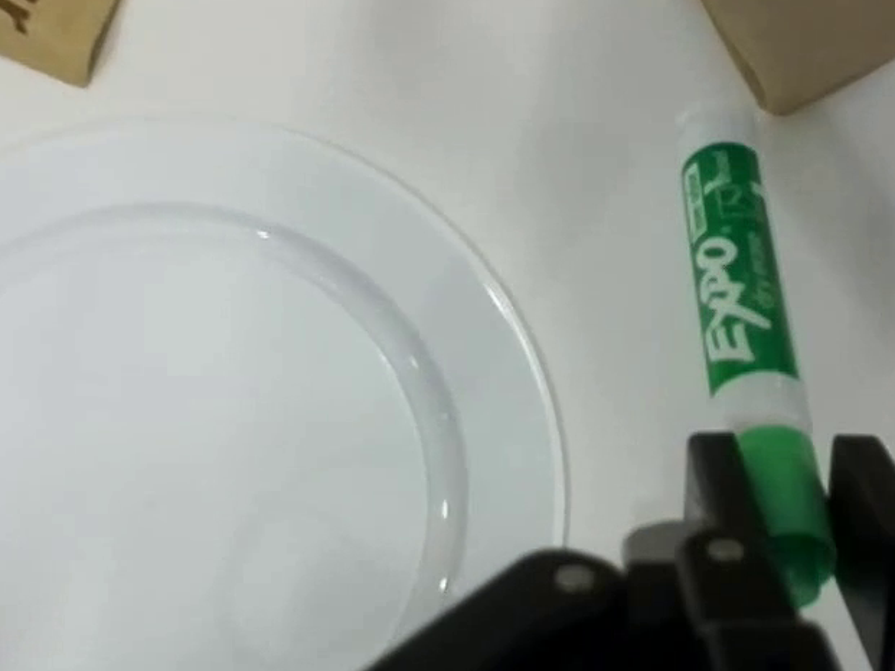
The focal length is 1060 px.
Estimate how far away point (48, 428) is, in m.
0.242
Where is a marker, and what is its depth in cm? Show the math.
Pixel: (742, 300)
Edges: (705, 369), (794, 352)
Size in the image = √((794 - 705)² + (369 - 352)²) = 91 px
Real size ≈ 1.6 cm
Distance from the camera = focal length · real size / size in the image = 1060 · 1.6 / 91 = 18.6 cm
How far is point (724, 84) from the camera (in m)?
0.266
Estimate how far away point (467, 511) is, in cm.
25.2
